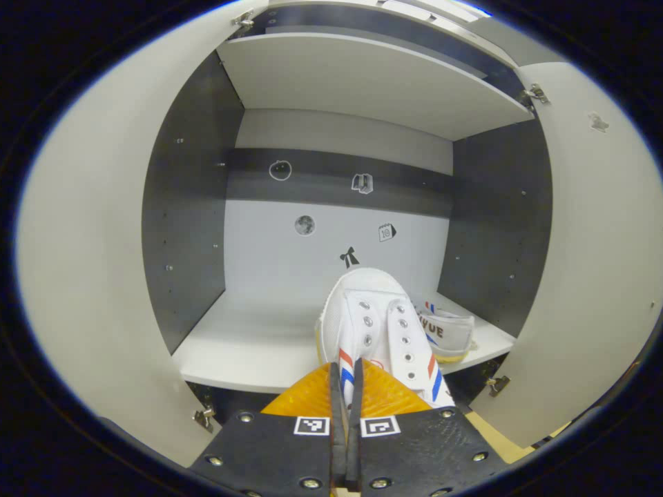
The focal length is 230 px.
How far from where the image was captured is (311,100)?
34.2 cm

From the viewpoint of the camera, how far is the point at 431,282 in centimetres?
51.5

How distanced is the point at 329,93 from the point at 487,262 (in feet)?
1.536

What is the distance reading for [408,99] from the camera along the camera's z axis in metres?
0.296

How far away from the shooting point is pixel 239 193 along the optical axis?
0.386m

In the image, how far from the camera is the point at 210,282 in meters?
0.344

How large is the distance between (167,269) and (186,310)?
0.275 ft

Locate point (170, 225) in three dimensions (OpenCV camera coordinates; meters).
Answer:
(-0.185, -0.031, 0.204)

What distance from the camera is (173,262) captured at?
0.702ft

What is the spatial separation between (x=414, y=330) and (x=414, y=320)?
0.011m

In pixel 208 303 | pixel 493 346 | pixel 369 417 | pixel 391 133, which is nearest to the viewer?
pixel 369 417

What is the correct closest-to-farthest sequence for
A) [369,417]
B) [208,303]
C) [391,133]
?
[369,417]
[208,303]
[391,133]

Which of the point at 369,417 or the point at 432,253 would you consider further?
the point at 432,253

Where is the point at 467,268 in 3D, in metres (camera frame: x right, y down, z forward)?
(0.286, 0.048, 0.400)

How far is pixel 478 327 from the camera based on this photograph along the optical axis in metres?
0.299

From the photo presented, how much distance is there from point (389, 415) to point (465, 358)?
0.739 ft

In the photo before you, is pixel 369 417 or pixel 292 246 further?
pixel 292 246

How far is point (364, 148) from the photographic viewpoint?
408 millimetres

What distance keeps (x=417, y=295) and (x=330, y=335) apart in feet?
1.306

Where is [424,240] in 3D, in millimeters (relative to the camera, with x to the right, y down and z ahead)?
(215, -22, 481)

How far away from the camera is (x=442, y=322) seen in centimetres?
22.2

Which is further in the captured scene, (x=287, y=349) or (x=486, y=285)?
(x=486, y=285)

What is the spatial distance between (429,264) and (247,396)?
52.0cm
